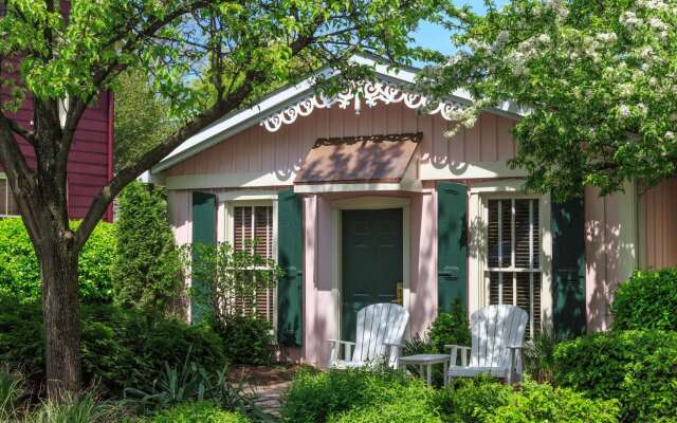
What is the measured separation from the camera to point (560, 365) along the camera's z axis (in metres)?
7.23

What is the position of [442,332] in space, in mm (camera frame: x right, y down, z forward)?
(1175, 1366, 10422)

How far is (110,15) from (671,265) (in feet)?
24.9

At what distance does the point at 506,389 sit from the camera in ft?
21.1

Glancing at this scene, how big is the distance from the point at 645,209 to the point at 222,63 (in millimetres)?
5179

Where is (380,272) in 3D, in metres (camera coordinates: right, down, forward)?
(0.53, 0.77, 11.76)

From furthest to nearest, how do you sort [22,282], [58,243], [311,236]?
[22,282], [311,236], [58,243]

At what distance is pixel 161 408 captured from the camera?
707 centimetres

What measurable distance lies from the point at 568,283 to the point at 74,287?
5433 mm

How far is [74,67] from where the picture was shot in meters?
6.33

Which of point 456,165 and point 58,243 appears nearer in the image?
point 58,243

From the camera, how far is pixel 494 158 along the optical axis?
10.8 metres

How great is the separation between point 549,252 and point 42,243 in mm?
5653

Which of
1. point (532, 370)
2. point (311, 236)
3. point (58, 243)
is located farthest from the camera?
point (311, 236)

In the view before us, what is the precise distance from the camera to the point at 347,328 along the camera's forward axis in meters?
12.0

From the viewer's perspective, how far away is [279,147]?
12.4 metres

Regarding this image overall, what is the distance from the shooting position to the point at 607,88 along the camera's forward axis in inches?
319

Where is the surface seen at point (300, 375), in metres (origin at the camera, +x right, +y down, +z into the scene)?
(-0.28, 1.22, 6.88)

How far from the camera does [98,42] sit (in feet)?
21.1

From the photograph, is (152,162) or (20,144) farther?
(20,144)

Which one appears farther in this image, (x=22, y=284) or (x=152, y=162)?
(x=22, y=284)

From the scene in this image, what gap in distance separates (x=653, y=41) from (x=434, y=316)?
4.46 meters

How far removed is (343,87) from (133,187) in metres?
5.11
